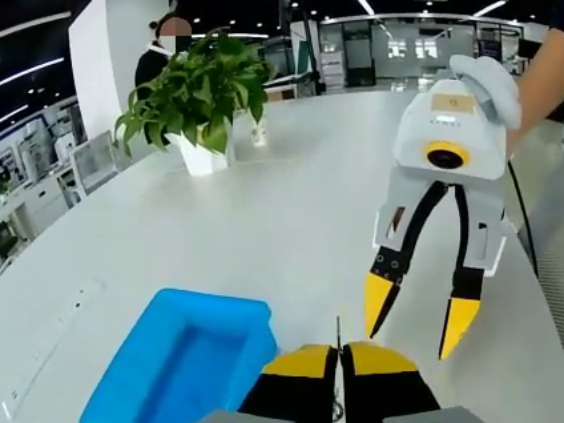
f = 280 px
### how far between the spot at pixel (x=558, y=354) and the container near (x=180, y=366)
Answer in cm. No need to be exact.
34

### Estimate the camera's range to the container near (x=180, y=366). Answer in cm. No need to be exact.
22

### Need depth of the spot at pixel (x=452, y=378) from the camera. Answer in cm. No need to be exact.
15

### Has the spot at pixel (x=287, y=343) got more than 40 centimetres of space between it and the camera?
nope

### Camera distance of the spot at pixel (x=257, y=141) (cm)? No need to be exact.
80

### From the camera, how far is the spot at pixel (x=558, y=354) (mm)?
122

